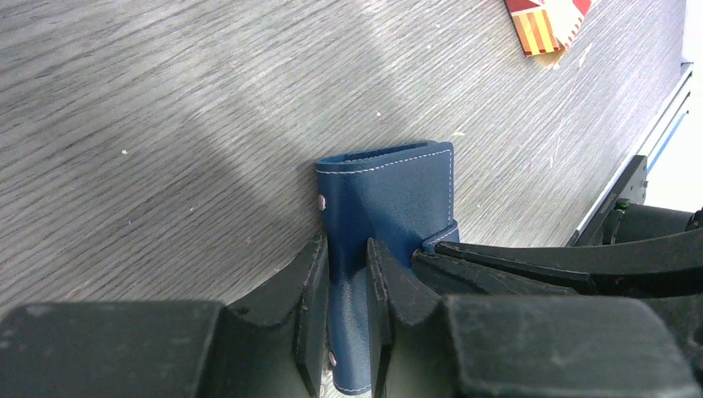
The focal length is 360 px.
the spot at (579, 104) distance to camera	29.0 cm
viewer distance to the spot at (195, 142)	11.4 cm
the spot at (651, 40) farther than the spot at (88, 106) by	27.7 cm
extra depth of the spot at (665, 231) over the spot at (470, 28)	13.6 cm
